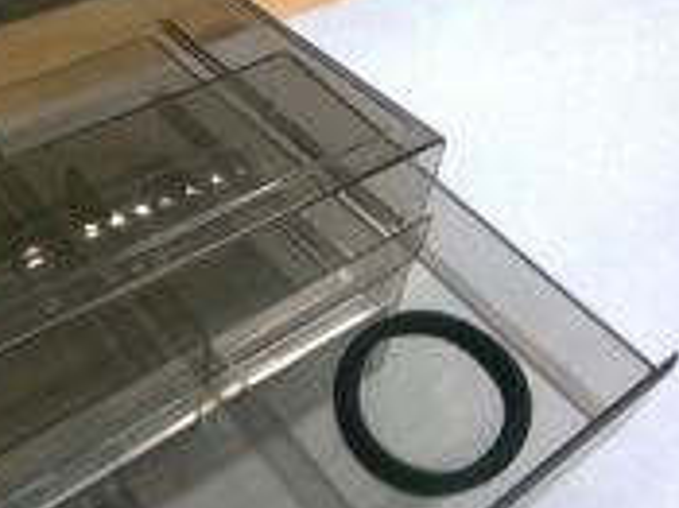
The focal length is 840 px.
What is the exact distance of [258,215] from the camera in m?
0.20

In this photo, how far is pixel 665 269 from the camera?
0.35m

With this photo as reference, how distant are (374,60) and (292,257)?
9.43 inches

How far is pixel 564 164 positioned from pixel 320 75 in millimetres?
183

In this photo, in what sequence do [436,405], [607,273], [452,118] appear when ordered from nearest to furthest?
[436,405]
[607,273]
[452,118]

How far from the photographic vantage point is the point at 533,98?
422mm

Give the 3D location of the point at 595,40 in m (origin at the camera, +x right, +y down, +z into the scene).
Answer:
(0.134, -0.115, 0.465)

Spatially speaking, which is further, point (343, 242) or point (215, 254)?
point (343, 242)

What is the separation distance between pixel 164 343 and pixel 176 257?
20 mm

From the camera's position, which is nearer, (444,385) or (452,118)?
(444,385)

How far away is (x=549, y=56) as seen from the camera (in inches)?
17.68

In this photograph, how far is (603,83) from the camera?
17.27 inches

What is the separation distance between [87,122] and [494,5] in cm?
26.8

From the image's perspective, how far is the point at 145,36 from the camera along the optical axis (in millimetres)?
293

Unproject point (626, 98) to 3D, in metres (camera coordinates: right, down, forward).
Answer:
(0.138, -0.077, 0.432)

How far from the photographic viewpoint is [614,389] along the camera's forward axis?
204mm

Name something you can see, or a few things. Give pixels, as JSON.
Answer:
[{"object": "black rubber ring", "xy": [432, 401]}]

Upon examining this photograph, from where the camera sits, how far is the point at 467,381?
0.708 ft
